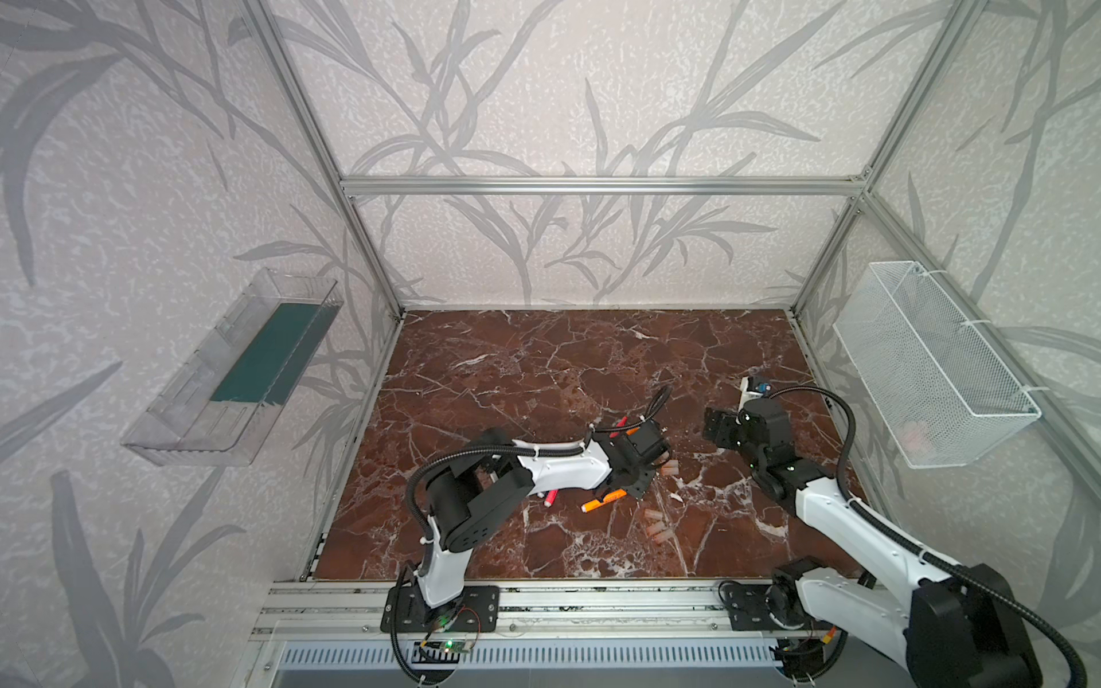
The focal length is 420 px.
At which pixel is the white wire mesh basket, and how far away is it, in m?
(934, 404), 0.785 m
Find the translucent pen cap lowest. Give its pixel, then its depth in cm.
(658, 529), 83.9 cm
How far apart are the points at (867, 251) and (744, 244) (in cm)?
27.8
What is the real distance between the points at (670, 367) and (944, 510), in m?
0.602
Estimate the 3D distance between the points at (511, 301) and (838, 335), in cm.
85.0
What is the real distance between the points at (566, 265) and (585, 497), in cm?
61.5
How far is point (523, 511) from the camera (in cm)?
86.9
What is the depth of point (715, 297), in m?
1.268
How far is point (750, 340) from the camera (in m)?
1.170
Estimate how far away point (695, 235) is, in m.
1.103
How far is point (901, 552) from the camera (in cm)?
46.8
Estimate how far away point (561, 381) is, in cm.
108.0
